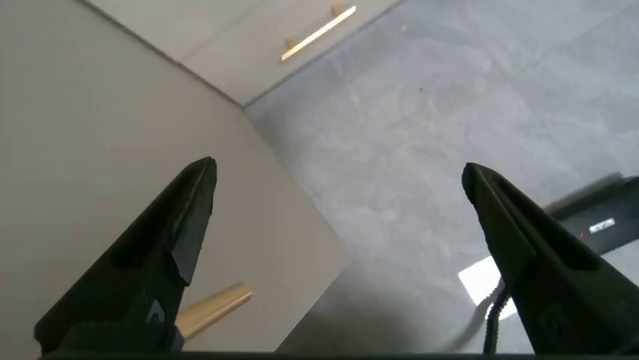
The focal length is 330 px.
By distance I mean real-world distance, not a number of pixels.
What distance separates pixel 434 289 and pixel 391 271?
0.10 meters

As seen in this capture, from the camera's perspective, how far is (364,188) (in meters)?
0.73

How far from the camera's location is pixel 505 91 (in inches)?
26.94

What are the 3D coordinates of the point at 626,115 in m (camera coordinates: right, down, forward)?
(0.607, -0.127, 0.627)

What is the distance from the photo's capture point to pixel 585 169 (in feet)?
2.08

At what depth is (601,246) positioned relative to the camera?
0.61m

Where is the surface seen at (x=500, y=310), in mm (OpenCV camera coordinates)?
(379, 266, 660)

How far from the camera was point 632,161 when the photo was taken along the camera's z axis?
2.020 ft

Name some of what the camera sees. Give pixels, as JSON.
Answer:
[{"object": "swung-out cupboard door", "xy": [119, 119]}]

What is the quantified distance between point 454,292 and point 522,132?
1.190 feet

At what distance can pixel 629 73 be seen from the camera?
0.64 metres

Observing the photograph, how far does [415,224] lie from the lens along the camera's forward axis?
2.313ft

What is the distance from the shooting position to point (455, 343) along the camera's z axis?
2.244 feet

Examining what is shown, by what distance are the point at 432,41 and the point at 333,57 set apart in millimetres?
224

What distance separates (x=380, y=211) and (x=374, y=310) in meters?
0.22
